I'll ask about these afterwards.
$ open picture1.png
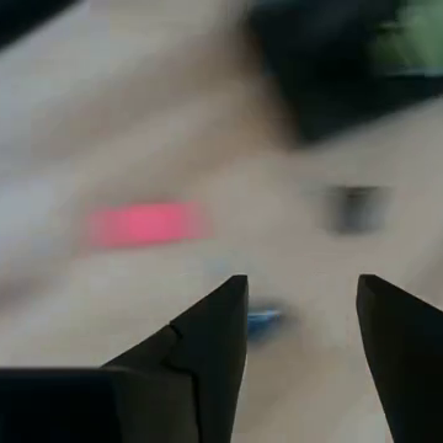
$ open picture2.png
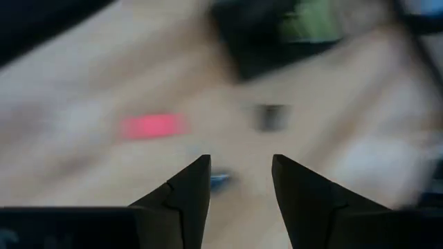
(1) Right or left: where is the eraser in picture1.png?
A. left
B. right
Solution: A. left
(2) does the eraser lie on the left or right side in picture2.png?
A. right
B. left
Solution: B. left
